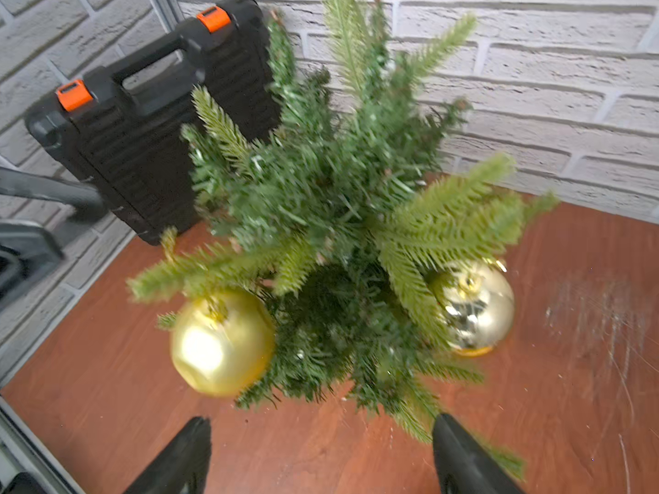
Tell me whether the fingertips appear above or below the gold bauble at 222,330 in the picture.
The fingertips appear below the gold bauble at 222,330 in the picture.
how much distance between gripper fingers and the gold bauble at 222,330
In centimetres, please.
About 7.8 cm straight-line.
